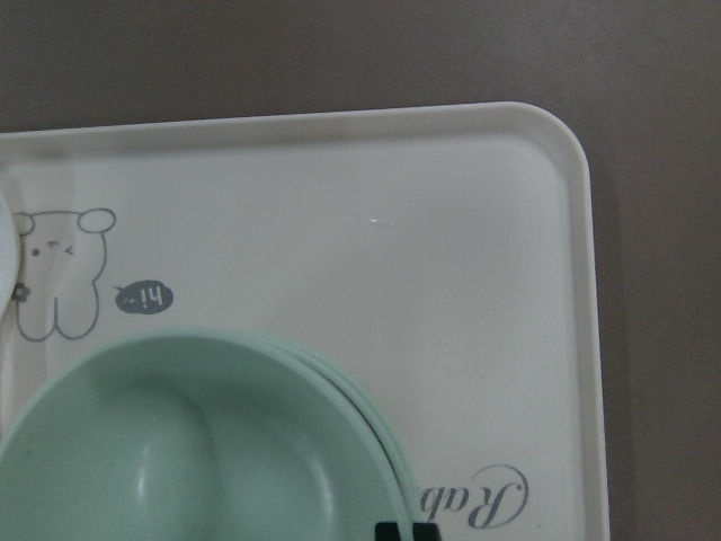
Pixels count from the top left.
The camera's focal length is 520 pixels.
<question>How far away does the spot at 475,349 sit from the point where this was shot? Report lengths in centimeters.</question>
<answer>Around 23.1 cm.</answer>
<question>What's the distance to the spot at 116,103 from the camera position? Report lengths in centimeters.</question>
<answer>It's about 25.3 cm away.</answer>
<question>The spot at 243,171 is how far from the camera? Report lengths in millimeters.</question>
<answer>It's about 245 mm away.</answer>
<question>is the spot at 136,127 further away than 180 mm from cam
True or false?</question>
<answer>true</answer>
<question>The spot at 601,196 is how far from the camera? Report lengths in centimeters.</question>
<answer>23.1 cm, roughly.</answer>
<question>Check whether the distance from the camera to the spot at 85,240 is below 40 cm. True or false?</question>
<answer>true</answer>
